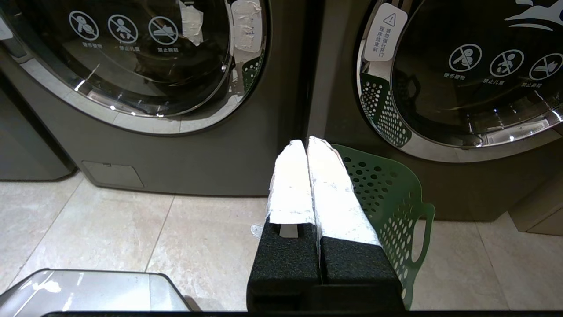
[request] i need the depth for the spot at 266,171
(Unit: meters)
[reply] 0.844
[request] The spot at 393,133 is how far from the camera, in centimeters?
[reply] 63.1
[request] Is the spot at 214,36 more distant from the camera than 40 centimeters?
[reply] Yes.
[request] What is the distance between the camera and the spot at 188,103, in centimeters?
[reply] 65.4
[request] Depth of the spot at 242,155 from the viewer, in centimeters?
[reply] 78.7
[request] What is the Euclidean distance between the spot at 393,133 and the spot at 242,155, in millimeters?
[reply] 390
